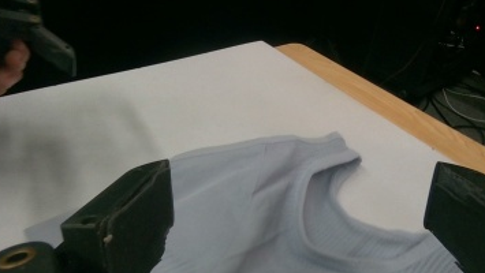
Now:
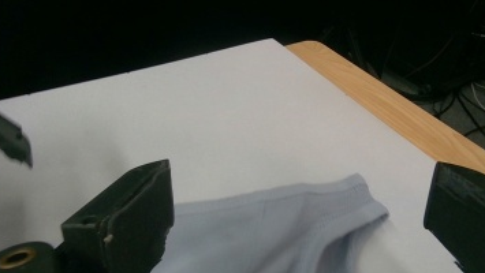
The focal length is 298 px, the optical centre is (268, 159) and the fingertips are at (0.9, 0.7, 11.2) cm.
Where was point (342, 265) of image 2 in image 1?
[326, 193]
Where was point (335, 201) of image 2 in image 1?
[318, 147]
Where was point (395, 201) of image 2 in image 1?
[367, 154]
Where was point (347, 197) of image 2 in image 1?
[327, 146]
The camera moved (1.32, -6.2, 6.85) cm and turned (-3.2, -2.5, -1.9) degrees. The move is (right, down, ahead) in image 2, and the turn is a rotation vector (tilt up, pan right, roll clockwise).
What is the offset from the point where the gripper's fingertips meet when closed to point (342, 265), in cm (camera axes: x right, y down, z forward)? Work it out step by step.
Same point in image 1: (326, 193)
Lens distortion: small
Corrected for the turn = (326, 193) rotated by (3.2, 2.5, 1.9) degrees = (338, 179)
Parallax in y = 179 - 265 = -86 px
Pixels from centre = 179 - 159 = 20 px
Depth = (focal length * move down - pixels from centre * move ahead) / parallax = (298 * (-6.2) - 20 * 6.85) / (-86) = (-1847.6 - 137) / (-86) = -1984.6 / (-86) = 23.1 cm
Right of the camera = (x - centre x) * depth / focal length = (342 - 268) * 23.1 / 298 = 5.7 cm
Down from the camera = (y - centre y) * depth / focal length = (265 - 159) * 23.1 / 298 = 8.2 cm
From the fingertips = (right, down, depth) - fingertips = (5.7, 8.2, 23.1) - (0.9, 0.7, 11.2) = (4.8, 7.5, 11.9) cm
Would the fingertips close on that exact spot? no
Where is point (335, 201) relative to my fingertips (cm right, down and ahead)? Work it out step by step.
Same point in image 1: (318, 147)
Lens distortion: small
Corrected for the turn = (318, 147) rotated by (3.2, 2.5, 1.9) degrees = (332, 132)
Parallax in y = 132 - 201 = -69 px
Pixels from centre = 132 - 159 = -27 px
Depth = (focal length * move down - pixels from centre * move ahead) / parallax = (298 * (-6.2) - (-27) * 6.85) / (-69) = (-1847.6 - (-184.95)) / (-69) = -1662.65 / (-69) = 24.1 cm
Right of the camera = (x - centre x) * depth / focal length = (335 - 268) * 24.1 / 298 = 5.4 cm
Down from the camera = (y - centre y) * depth / focal length = (201 - 159) * 24.1 / 298 = 3.4 cm
From the fingertips = (right, down, depth) - fingertips = (5.4, 3.4, 24.1) - (0.9, 0.7, 11.2) = (4.5, 2.7, 12.9) cm
Would the fingertips close on that exact spot? no
